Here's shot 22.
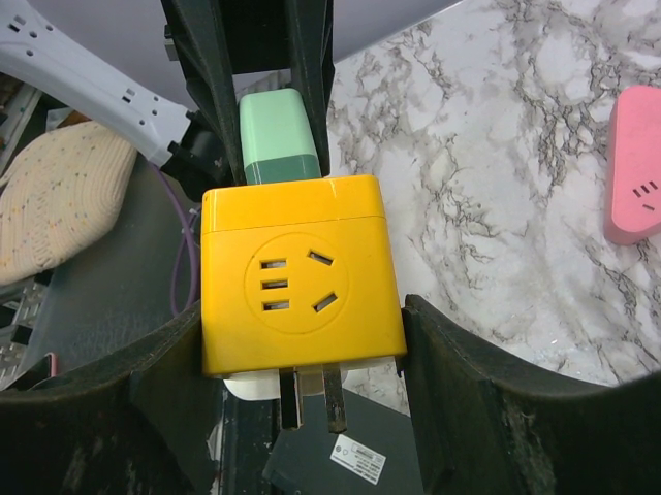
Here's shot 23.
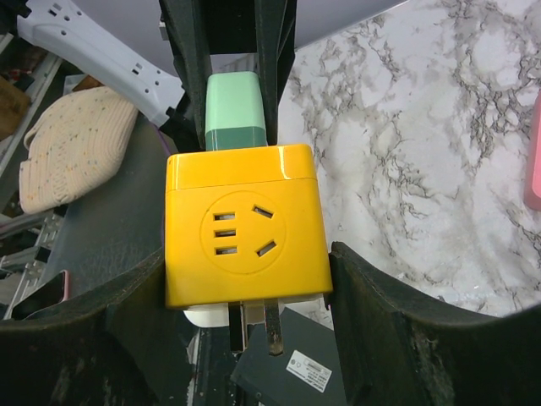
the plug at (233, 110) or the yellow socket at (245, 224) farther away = plug
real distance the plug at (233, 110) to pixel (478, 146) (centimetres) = 36
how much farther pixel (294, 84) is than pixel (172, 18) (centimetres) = 46
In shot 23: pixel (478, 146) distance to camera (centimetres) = 39
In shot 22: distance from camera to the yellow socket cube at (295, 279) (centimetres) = 12
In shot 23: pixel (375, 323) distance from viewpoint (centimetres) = 8
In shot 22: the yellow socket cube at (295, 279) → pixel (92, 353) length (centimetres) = 61
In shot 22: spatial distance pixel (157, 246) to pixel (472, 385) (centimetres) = 65
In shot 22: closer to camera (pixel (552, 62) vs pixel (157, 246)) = pixel (552, 62)
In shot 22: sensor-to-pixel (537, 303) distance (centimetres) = 35
